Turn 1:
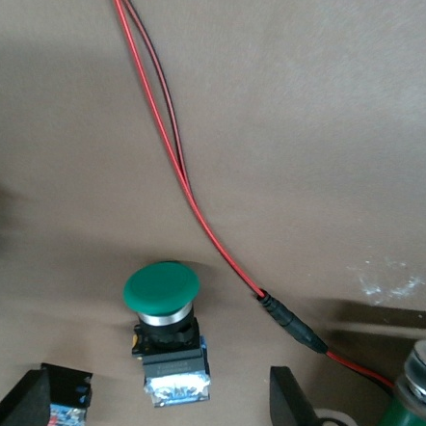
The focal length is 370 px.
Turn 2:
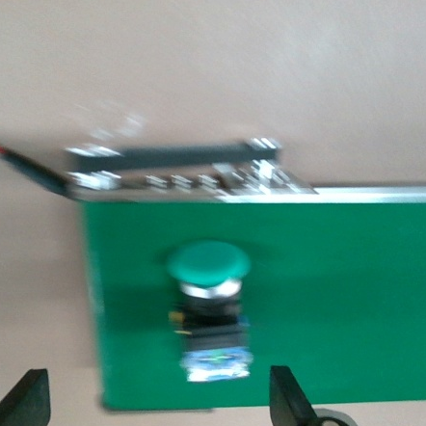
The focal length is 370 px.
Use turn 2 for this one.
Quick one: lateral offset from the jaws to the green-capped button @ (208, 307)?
Right by 24 millimetres
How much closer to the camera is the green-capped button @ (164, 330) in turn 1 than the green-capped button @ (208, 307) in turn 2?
31 millimetres
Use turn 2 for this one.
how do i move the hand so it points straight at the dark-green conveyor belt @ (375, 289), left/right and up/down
Right by 127 millimetres; up by 23 millimetres
